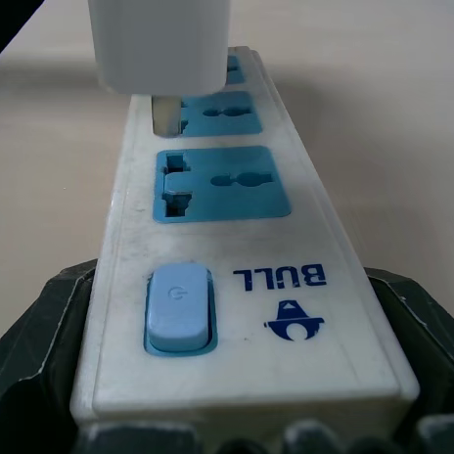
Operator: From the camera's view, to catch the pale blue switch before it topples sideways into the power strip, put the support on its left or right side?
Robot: right
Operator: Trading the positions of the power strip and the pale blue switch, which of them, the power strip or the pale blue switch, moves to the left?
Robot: the power strip
